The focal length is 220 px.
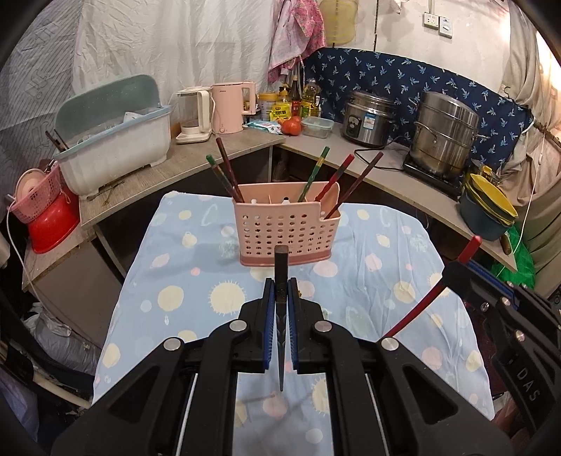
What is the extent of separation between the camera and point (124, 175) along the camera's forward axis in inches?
22.19

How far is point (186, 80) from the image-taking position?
72.1 centimetres

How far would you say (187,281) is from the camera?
0.37m

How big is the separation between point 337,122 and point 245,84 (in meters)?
0.76

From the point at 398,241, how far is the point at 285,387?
1.341 feet

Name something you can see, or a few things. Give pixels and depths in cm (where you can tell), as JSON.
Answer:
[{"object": "red stick", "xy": [432, 295], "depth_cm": 12.6}, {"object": "steel steamer pot", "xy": [444, 133], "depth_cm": 57.0}, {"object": "pink perforated utensil holder", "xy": [286, 231], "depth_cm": 36.9}, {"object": "counter", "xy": [210, 154]}, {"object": "dark brown chopstick", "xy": [281, 267], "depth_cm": 11.2}, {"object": "tablecloth", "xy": [181, 280], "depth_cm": 37.2}]

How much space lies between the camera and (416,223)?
0.52 meters

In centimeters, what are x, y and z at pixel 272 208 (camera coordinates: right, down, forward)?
(-1.3, -2.9, 33.3)

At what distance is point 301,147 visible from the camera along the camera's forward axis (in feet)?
2.82

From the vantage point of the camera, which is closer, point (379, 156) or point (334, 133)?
point (379, 156)

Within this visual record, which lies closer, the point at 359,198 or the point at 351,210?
the point at 351,210

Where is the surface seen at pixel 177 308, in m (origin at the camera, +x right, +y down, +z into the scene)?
(-0.180, 0.141, 0.328)

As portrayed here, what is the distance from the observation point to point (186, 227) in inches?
18.69

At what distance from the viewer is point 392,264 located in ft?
1.39

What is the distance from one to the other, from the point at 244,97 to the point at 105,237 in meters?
0.79

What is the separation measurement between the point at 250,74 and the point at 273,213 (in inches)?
41.47

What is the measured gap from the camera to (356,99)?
843 millimetres

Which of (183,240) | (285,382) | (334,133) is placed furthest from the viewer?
(334,133)
